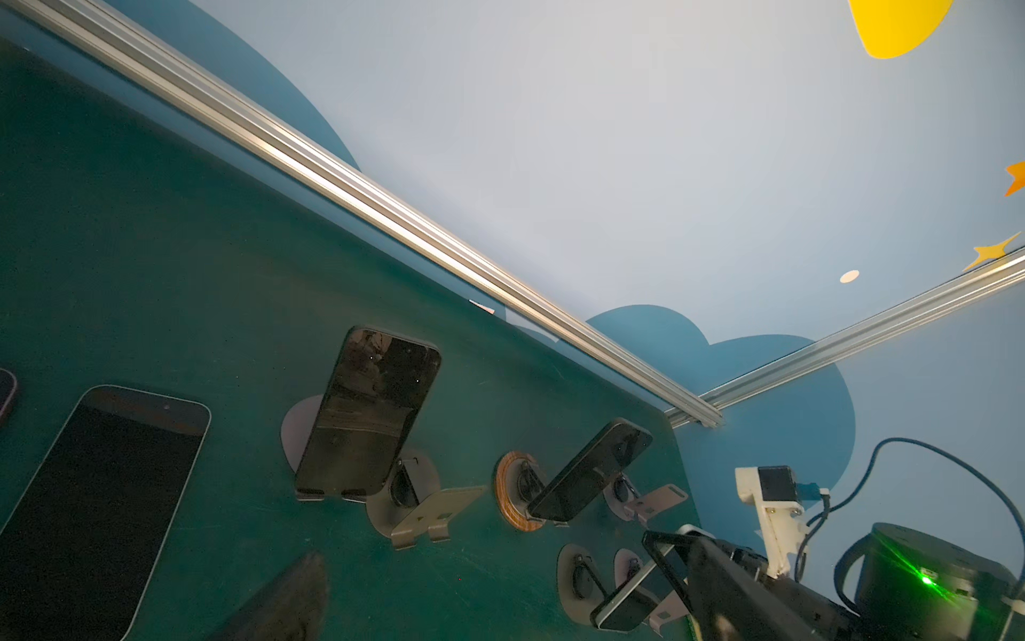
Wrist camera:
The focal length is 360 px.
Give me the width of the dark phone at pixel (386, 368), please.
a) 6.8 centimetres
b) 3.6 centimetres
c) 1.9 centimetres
a) 6.8 centimetres
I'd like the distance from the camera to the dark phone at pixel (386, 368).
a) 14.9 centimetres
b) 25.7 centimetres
b) 25.7 centimetres
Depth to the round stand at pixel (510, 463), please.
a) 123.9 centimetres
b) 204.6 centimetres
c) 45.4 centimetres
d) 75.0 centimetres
c) 45.4 centimetres
